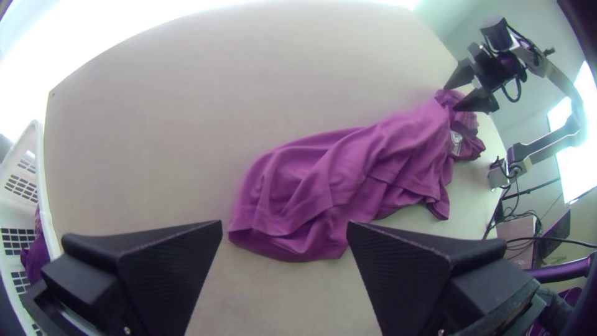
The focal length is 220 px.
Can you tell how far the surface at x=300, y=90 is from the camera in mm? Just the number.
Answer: 321
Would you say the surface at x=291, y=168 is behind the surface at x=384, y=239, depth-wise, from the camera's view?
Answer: Yes
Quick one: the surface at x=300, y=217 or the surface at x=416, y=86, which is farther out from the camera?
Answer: surface at x=416, y=86
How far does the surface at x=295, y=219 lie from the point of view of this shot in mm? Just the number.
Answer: 249
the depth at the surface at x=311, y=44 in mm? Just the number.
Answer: 361
